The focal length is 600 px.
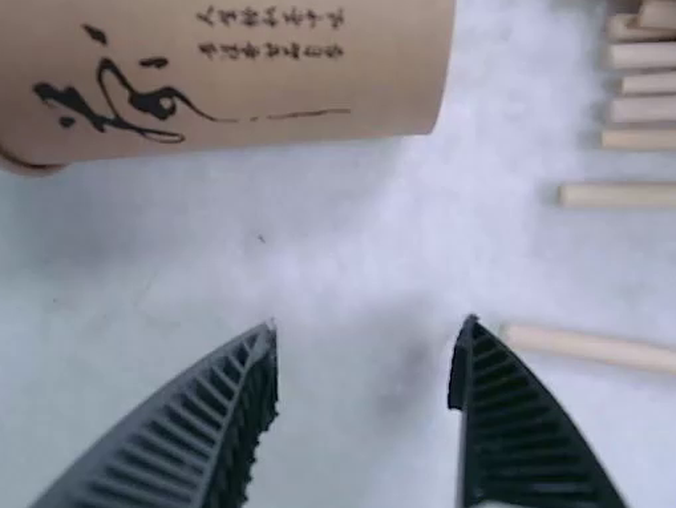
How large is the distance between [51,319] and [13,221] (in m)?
0.031

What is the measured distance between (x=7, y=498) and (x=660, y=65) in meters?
0.205

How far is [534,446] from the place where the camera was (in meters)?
0.090

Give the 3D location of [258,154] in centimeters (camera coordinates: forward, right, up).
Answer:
(16.3, -2.2, 2.7)

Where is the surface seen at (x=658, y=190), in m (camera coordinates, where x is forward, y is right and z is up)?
(0.144, 0.074, 0.015)

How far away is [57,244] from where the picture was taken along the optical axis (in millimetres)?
168

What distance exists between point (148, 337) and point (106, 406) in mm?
23

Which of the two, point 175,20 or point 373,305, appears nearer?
point 175,20

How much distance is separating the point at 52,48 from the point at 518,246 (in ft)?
0.366

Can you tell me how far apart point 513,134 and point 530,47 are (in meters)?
0.023

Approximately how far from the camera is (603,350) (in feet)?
0.472

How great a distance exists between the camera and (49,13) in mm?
88

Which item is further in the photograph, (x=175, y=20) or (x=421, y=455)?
(x=421, y=455)

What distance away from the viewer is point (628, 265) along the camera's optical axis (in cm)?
14.6

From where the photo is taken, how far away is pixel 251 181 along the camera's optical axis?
16.1 cm

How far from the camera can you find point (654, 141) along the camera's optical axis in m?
0.144

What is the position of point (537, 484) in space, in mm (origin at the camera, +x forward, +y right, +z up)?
(83, 26, -31)

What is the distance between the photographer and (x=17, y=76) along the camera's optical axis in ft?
0.304

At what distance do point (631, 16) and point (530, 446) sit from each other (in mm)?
109

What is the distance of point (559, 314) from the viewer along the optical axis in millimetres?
148
